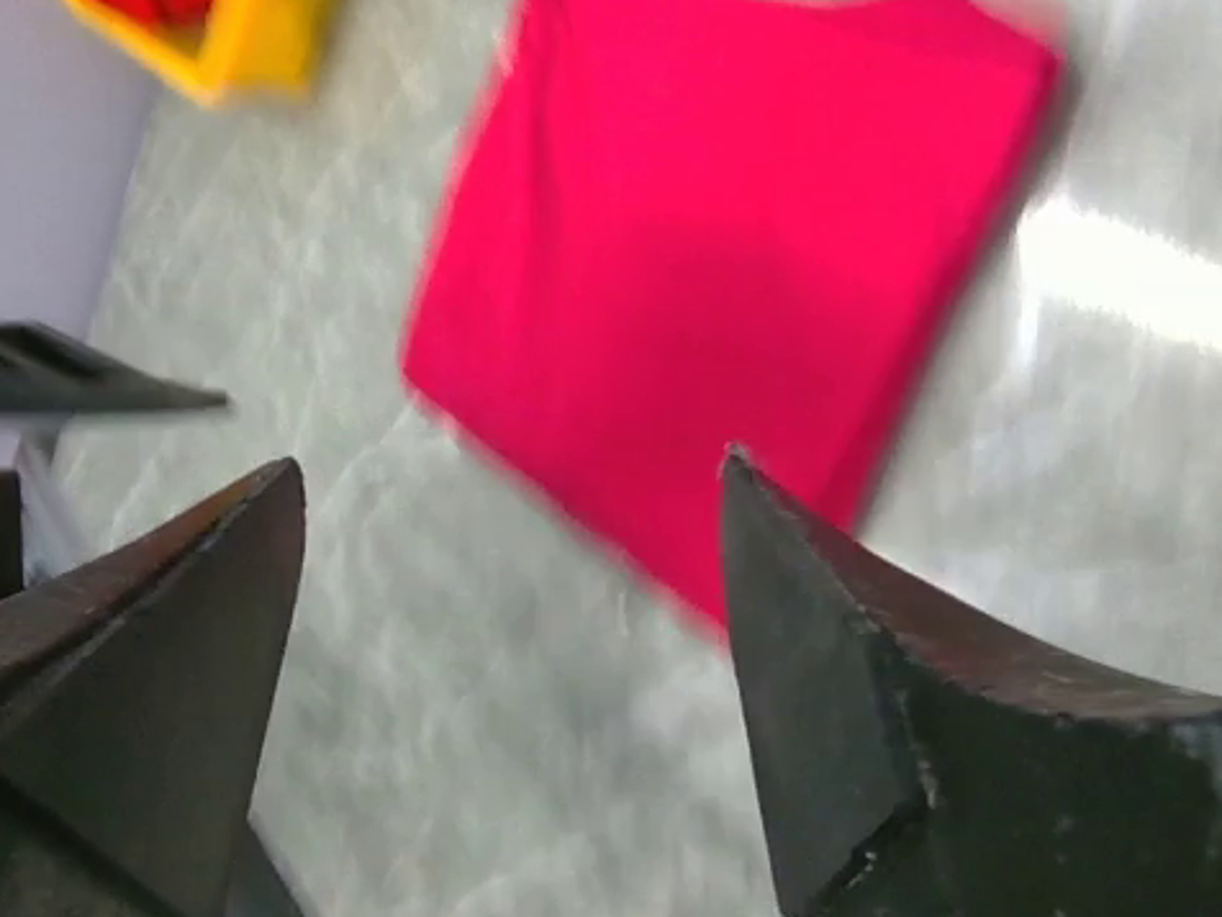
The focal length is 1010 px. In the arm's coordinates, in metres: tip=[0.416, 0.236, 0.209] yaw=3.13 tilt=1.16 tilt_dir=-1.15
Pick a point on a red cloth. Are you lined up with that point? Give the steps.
Red cloth: at (725, 201)
Spot straight below the gripper: (1016, 478)
Gap right in the picture ≈ -0.092 m
Gap up in the picture ≈ 0.098 m
Picture right, in the arm's axes = (cos(yaw), sin(yaw)) = (cos(3.13), sin(3.13)) = (-1.000, 0.012)
Picture up, in the arm's axes = (-sin(yaw), cos(yaw)) = (-0.012, -1.000)
Move = gap right · picture right + gap up · picture up = -0.092 · (-1.000, 0.012) + 0.098 · (-0.012, -1.000) = (0.091, -0.099) m
Goal = tip + move = (0.416, 0.236) + (0.091, -0.099) = (0.507, 0.137) m
Length of the move = √(0.091² + (-0.099)²) = 0.134 m
Lined up (within 0.02 m)? 0.134 ≥ 0.02, so no
